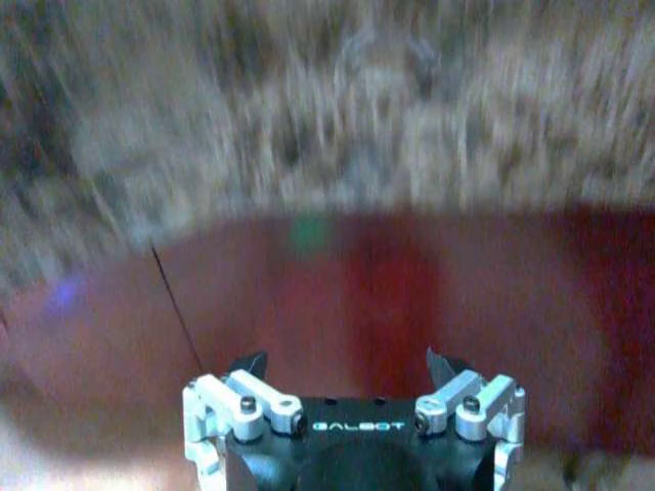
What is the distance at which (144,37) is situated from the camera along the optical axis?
0.26 metres

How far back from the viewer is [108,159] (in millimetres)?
298

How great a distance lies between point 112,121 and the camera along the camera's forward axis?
0.940 feet

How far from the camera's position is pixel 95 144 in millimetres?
291
